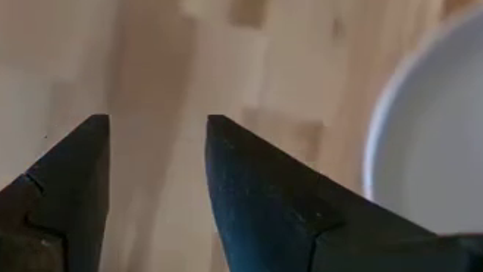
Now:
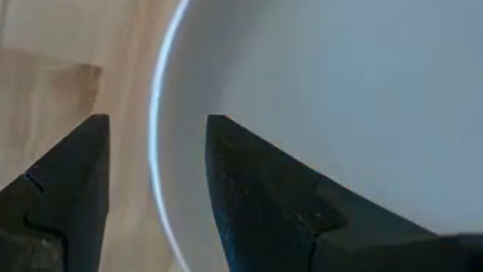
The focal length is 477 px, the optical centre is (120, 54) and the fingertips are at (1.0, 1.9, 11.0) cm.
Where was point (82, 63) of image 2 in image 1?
[313, 122]
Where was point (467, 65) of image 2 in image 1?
out of view
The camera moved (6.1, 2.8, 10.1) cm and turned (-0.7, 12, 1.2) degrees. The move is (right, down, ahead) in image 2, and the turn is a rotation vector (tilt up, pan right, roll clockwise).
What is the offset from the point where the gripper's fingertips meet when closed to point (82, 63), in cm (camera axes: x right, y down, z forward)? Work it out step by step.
Match in image 1: (313, 122)
Lens distortion: small
Corrected for the turn = (313, 122) rotated by (0.7, -12, -1.2) degrees = (205, 109)
Disparity in x = 205 - 82 = 123 px
Pixels from centre = 205 - 120 = 85 px
Depth = (focal length * move right - pixels from centre * move ahead) / disparity = (477 * 6.1 - 85 * 10.1) / 123 = (2909.7 - 858.5) / 123 = 2051.2 / 123 = 16.7 cm
Right of the camera = (x - centre x) * depth / focal length = (82 - 120) * 16.7 / 477 = -1.3 cm
Down from the camera = (y - centre y) * depth / focal length = (63 - 54) * 16.7 / 477 = 0.3 cm
From the fingertips = (right, down, depth) - fingertips = (-1.3, 0.3, 16.7) - (1.0, 1.9, 11.0) = (-2.3, -1.6, 5.7) cm
Between the fingers? no
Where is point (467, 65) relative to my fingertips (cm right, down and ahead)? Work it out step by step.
Match in image 1: out of view, so can't triangulate
Depth by eye: about 19.5 cm
Right of the camera: about 14.4 cm
Down from the camera: about 0.5 cm
From the fingertips = (right, down, depth) - fingertips = (14.4, 0.5, 19.5) - (1.0, 1.9, 11.0) = (13.4, -1.4, 8.5) cm
Between the fingers? no
